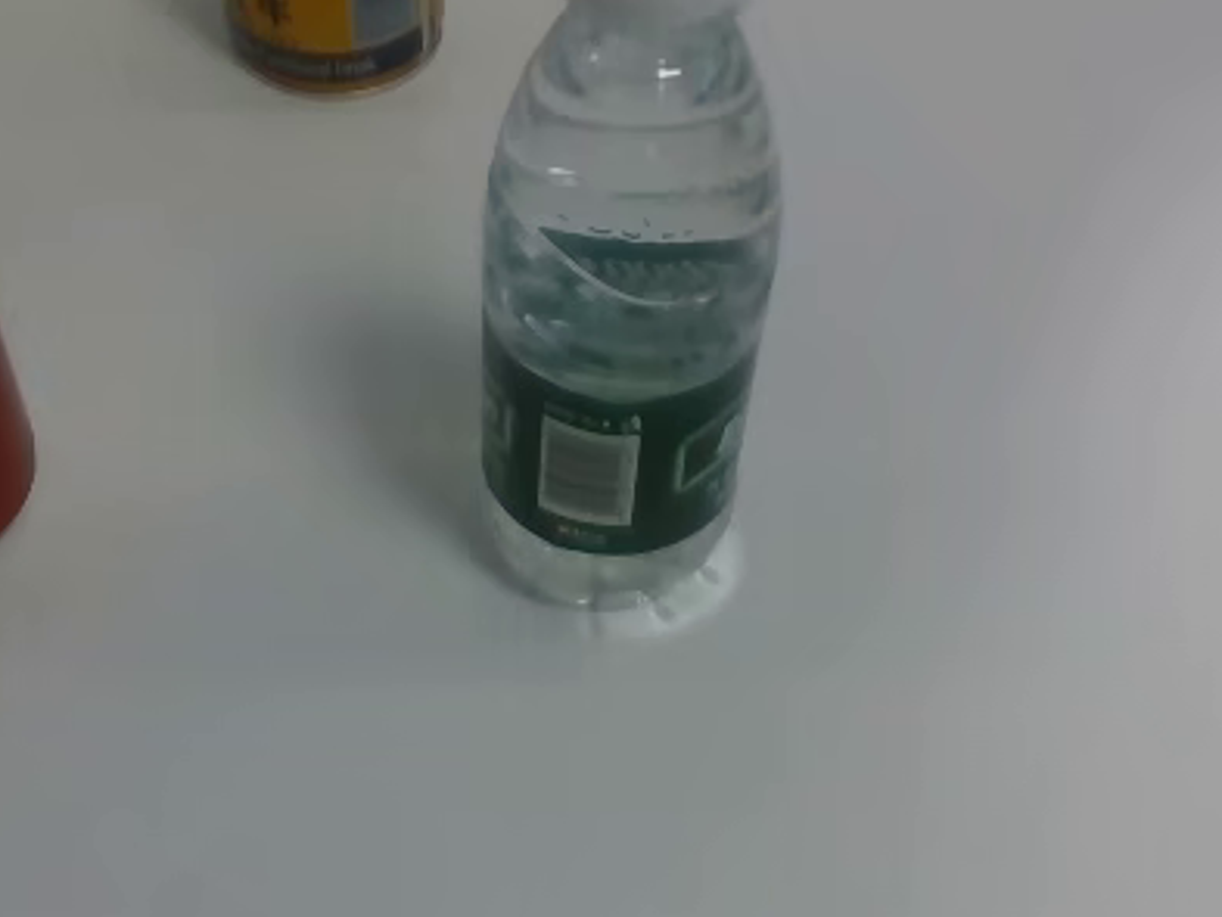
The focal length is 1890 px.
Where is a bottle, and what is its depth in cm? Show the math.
Location: (626, 281)
Edge pixels: (483, 219), (774, 238)
Size in the image = √((774 - 483)² + (238 - 219)²) = 292 px
Physical size ≈ 5.6 cm
Depth = focal length · physical size / size in the image = 1890 · 5.6 / 292 = 36.2 cm
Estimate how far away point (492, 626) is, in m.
0.440
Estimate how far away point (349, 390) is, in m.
0.485
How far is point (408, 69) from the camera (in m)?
0.556
